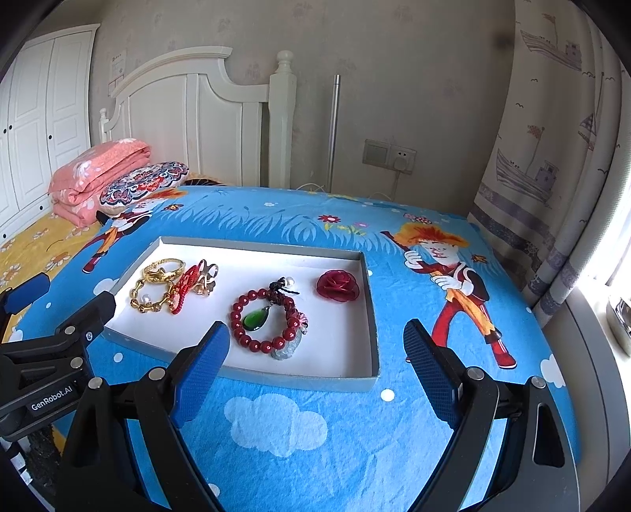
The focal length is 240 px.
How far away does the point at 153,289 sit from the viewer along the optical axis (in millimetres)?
258

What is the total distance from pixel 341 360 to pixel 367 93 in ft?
2.60

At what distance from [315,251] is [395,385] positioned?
18.5 cm

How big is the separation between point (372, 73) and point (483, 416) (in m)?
0.87

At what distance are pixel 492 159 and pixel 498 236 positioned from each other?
202mm

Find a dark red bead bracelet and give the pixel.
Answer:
(268, 317)

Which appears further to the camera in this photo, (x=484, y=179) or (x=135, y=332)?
(x=484, y=179)

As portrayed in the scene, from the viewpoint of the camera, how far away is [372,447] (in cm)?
14.6

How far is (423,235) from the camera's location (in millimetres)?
429

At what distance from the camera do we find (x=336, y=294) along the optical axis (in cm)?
26.8

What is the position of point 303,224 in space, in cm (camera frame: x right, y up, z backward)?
(-2.5, 6.2, -41.9)

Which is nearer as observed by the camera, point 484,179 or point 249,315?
point 249,315

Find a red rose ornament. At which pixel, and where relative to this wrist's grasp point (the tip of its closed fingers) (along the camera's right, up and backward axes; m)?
(338, 286), offset (0.022, 0.009, -0.133)

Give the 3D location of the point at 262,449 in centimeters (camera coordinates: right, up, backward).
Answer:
(-4.2, -14.3, -14.0)

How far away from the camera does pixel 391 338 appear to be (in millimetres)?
238

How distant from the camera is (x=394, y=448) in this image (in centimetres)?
14.3

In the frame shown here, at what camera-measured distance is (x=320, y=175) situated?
0.87 metres

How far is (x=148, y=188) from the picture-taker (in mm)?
620

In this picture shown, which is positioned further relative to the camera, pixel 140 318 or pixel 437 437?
pixel 140 318
